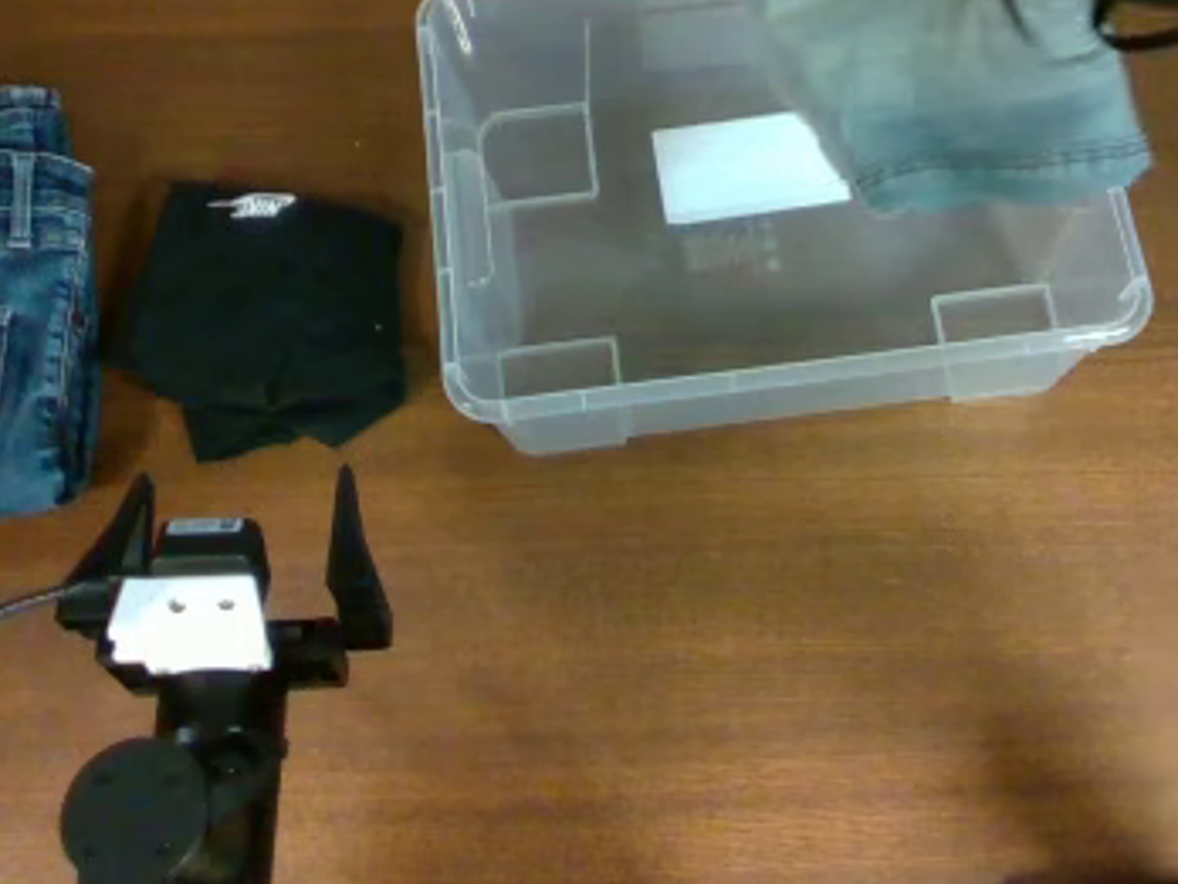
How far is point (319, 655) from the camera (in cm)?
70.4
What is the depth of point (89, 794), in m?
0.593
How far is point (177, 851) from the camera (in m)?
0.582
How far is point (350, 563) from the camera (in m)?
0.711
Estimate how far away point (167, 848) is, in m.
0.582
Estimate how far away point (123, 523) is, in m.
0.732
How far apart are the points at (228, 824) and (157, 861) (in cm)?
3.7
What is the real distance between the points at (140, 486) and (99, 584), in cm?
6.4
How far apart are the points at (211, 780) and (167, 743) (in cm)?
2.3
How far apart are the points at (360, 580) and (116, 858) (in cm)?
16.2
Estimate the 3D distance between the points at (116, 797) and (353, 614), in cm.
14.9
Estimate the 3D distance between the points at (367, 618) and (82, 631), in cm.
13.0
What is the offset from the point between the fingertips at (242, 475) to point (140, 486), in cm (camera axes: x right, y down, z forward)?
-4.6, 0.4, -1.2
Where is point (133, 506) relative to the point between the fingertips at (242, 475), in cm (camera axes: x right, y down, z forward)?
-4.5, 1.2, -2.3
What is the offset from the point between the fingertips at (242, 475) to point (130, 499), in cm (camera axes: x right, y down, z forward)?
-4.7, 0.9, -2.1
